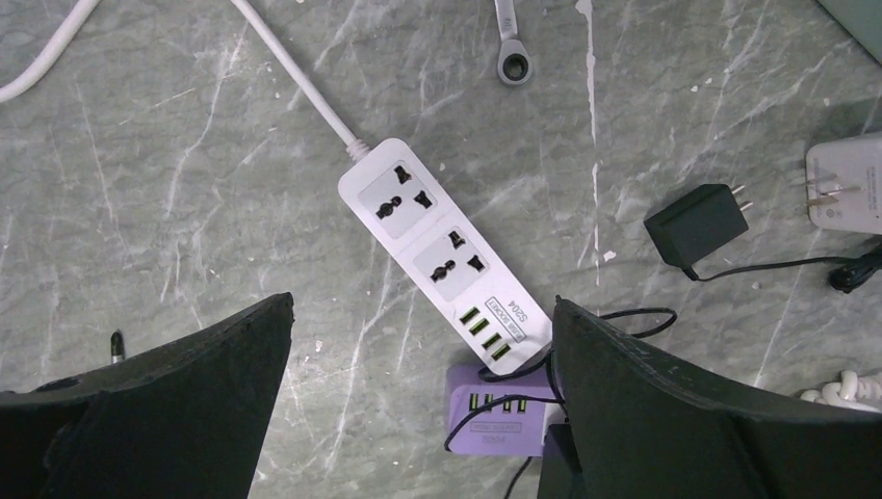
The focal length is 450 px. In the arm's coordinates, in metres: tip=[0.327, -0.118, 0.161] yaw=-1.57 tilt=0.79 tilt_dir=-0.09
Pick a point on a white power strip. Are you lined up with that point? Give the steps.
White power strip: pixel (442, 250)
Spot straight below the gripper: (412, 261)
Error right in the image ≈ 0.018 m
Error up in the image ≈ 0.007 m
Image right, in the arm's axes = (cos(yaw), sin(yaw)) = (cos(-1.57), sin(-1.57)) = (0.001, -1.000)
Image up, in the arm's axes = (-sin(yaw), cos(yaw)) = (1.000, 0.001)
Move = error right × image right + error up × image up = 0.018 × (0.001, -1.000) + 0.007 × (1.000, 0.001) = (0.007, -0.018) m
Goal = tip + move = (0.327, -0.118) + (0.007, -0.018) = (0.334, -0.136) m
Length of the move = √(0.007² + (-0.018)²) = 0.019 m
Lined up (within 0.02 m)? 0.019 < 0.02, so yes
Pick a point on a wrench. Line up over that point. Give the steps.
Wrench: pixel (513, 47)
Spot straight below the gripper: (412, 261)
Error right in the image ≈ 0.061 m
Error up in the image ≈ 0.130 m
Image right, in the arm's axes = (cos(yaw), sin(yaw)) = (cos(-1.57), sin(-1.57)) = (0.001, -1.000)
Image up, in the arm's axes = (-sin(yaw), cos(yaw)) = (1.000, 0.001)
Move = error right × image right + error up × image up = 0.061 × (0.001, -1.000) + 0.130 × (1.000, 0.001) = (0.130, -0.061) m
Goal = tip + move = (0.327, -0.118) + (0.130, -0.061) = (0.457, -0.179) m
Length of the move = √(0.130² + (-0.061)²) = 0.144 m
Lined up before moving (within 0.02 m)? 0.144 ≥ 0.02, so no
